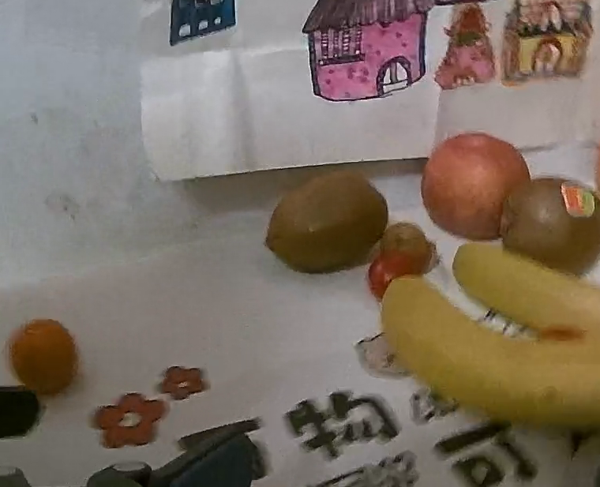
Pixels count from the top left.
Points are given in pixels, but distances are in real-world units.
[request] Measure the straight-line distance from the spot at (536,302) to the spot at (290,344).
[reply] ~11.8 cm
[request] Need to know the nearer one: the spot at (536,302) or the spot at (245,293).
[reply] the spot at (536,302)
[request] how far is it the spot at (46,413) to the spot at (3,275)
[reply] ~12.2 cm
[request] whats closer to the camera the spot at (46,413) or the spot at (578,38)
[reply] the spot at (46,413)
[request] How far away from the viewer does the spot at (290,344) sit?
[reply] ~26.9 cm
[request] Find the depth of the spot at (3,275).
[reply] ~32.0 cm
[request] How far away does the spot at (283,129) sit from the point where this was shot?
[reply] ~33.7 cm
